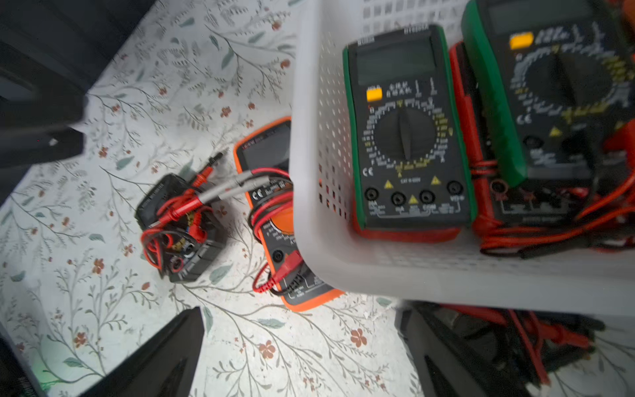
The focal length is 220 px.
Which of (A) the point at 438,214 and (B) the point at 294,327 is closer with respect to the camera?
(A) the point at 438,214

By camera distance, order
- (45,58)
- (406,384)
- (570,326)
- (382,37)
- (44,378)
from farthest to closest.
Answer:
(45,58) → (44,378) → (382,37) → (406,384) → (570,326)

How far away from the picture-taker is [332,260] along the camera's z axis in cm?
13.2

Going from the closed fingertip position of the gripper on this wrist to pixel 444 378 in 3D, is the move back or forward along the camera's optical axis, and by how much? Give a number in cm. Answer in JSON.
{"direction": "back", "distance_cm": 1.7}

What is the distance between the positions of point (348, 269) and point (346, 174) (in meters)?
0.104

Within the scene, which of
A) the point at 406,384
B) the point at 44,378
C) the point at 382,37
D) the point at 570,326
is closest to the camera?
the point at 570,326

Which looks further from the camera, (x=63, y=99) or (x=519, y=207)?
(x=519, y=207)

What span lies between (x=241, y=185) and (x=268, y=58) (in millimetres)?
213

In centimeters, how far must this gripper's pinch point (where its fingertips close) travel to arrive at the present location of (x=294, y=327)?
14.7

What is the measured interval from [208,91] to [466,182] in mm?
351

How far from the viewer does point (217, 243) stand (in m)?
0.233

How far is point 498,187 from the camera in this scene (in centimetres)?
17.7

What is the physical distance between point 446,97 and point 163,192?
309mm

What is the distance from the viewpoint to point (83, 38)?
408 millimetres

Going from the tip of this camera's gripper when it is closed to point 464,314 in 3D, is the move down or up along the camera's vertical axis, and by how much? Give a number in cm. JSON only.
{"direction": "down", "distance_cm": 3.0}

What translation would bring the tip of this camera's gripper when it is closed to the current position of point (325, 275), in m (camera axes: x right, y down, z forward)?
(0.010, -0.008, 0.034)

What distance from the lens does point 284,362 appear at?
21.4 centimetres

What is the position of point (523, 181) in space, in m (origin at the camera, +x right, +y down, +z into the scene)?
(0.151, -0.009, 0.156)

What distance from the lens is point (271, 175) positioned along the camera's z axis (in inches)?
8.80

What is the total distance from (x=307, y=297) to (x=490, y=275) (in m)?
0.133

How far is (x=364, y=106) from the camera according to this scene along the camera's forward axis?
0.657ft

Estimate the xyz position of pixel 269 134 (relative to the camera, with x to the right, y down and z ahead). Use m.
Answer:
(-0.043, -0.064, 0.247)

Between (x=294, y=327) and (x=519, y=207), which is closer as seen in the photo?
(x=519, y=207)

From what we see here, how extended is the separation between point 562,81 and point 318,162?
186mm

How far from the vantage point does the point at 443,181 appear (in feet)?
0.554

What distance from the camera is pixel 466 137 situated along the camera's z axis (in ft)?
0.636

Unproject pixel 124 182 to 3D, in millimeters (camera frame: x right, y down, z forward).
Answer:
(-266, -19, 322)
